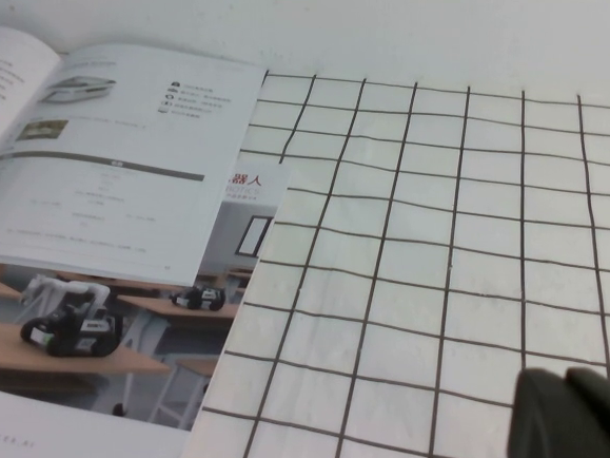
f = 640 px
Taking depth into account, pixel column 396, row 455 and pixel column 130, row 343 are 0.172 m apart.
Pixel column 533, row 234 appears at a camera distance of 0.456 m.
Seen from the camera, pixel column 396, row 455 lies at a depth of 0.339 m.
